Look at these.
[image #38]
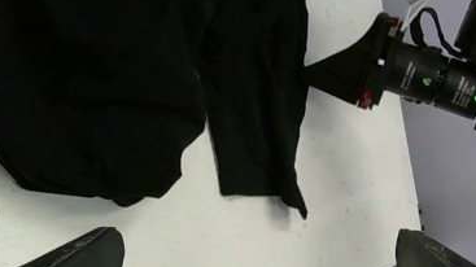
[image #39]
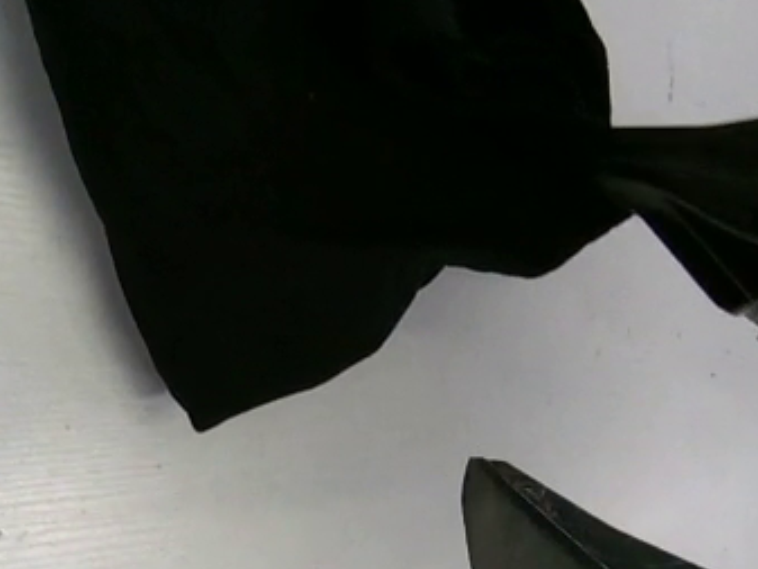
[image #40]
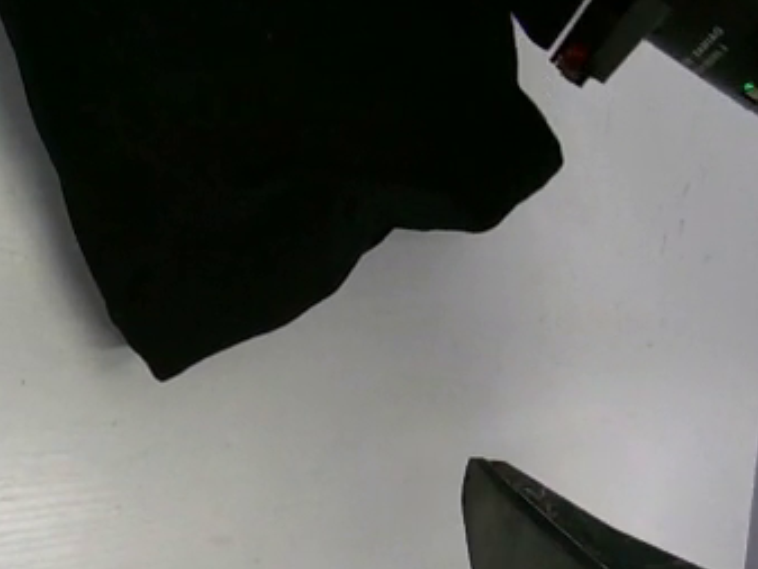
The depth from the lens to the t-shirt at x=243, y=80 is 0.346 m.
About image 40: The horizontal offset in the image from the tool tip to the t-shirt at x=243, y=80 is 0.001 m right.
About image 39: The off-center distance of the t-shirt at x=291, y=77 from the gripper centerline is 0.019 m right.
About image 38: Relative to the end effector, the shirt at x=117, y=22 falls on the left.
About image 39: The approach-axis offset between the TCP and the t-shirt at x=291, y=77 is 0.217 m.
